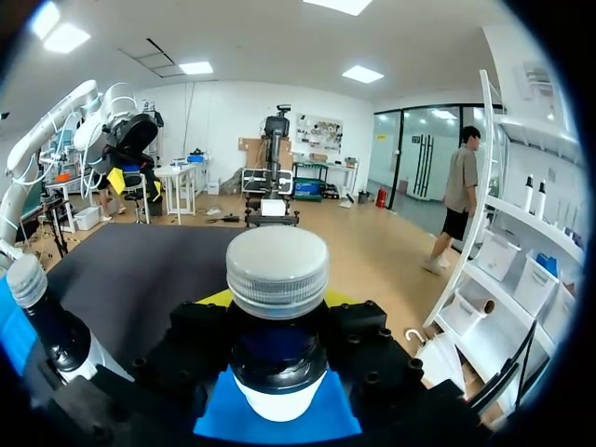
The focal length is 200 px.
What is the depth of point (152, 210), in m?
2.261
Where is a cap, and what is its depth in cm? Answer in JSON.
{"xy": [277, 264], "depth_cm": 7.4}
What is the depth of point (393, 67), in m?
2.098
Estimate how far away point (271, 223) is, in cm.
240.6
